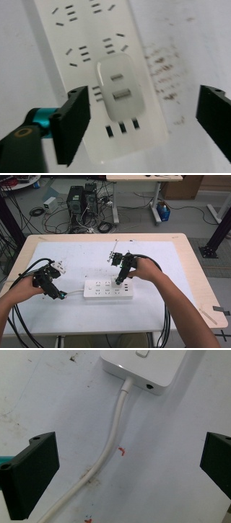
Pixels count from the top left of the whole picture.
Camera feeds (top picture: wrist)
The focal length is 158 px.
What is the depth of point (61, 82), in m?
0.184
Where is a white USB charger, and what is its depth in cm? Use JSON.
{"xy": [119, 87], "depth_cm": 15.8}
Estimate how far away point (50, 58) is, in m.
0.183
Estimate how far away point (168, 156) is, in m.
0.191
